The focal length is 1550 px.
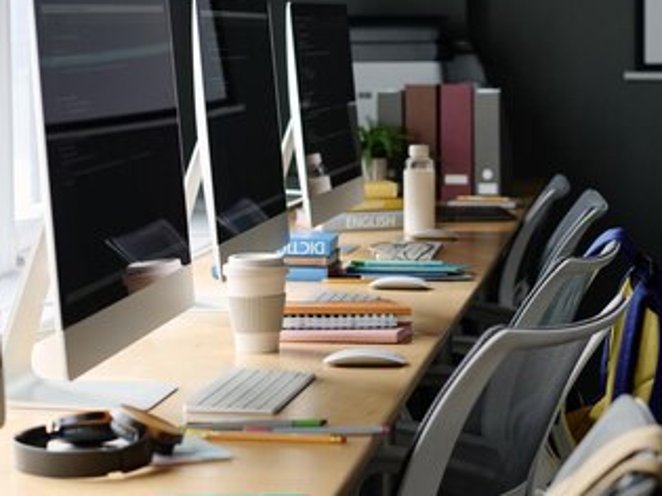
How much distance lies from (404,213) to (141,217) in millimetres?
2004

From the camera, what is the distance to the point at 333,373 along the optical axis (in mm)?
2233

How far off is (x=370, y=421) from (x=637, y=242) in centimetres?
332

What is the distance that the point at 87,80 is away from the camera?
1859mm

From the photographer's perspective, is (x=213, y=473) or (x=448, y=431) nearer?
(x=213, y=473)

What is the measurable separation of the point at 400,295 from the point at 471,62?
202 centimetres

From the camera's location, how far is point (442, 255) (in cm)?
353

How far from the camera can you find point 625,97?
502 centimetres

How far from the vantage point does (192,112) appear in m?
4.85

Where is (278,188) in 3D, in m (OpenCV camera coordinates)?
(-0.10, -0.11, 2.94)

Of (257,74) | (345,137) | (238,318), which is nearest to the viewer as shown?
(238,318)

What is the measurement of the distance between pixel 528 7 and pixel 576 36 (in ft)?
0.61

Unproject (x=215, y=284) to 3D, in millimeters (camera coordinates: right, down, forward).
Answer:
(-230, 73, 3096)

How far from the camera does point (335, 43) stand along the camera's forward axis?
3752mm

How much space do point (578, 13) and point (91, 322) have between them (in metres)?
3.48

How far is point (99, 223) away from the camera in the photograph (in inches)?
73.9

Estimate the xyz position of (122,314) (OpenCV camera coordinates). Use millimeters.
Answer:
(-259, 82, 1946)

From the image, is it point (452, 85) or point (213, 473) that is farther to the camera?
point (452, 85)

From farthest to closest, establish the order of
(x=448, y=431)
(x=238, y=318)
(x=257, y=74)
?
(x=257, y=74)
(x=238, y=318)
(x=448, y=431)

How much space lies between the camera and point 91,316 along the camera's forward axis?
1844 millimetres

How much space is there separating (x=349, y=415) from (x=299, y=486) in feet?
1.15

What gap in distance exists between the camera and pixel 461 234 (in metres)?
3.91

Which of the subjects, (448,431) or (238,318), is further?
(238,318)
